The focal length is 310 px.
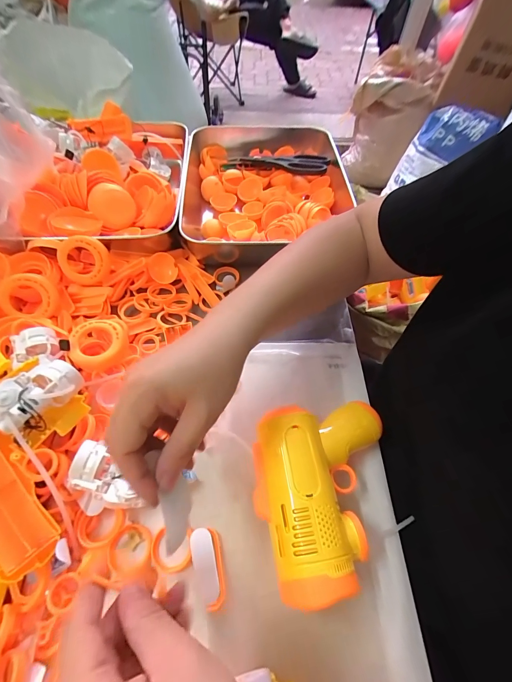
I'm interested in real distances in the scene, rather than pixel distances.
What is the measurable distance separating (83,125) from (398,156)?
170.3 centimetres

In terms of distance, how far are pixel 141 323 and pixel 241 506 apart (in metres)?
0.227

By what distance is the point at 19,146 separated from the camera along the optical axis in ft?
1.221

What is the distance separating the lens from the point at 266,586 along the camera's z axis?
24.4 cm

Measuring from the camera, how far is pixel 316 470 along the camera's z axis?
240mm

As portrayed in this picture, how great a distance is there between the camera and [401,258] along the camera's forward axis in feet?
0.944

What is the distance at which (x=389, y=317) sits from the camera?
22.53 inches

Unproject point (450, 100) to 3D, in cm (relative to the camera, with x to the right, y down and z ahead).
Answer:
(85.0, -105.3, 134.3)

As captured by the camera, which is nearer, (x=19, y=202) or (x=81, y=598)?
(x=81, y=598)

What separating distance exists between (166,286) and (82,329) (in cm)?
11.5

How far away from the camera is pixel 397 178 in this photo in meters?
1.581

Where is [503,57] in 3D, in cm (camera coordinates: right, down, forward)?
(95.9, -109.6, 118.9)

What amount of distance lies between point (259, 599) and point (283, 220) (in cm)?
42.1

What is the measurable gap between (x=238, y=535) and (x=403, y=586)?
0.137m

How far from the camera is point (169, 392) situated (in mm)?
183

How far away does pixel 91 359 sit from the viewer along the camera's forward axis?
311 millimetres

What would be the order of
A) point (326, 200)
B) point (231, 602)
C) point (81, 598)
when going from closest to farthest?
1. point (81, 598)
2. point (231, 602)
3. point (326, 200)

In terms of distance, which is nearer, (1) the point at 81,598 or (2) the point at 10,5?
(1) the point at 81,598

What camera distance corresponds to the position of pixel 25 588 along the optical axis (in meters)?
0.227

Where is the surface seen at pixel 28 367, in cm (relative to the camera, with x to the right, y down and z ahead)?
(-20.1, 2.4, 27.2)

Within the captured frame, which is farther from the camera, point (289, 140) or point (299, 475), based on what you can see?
point (289, 140)

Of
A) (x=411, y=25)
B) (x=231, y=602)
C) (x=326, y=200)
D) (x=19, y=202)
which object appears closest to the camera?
(x=231, y=602)

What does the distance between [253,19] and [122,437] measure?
2.908 m
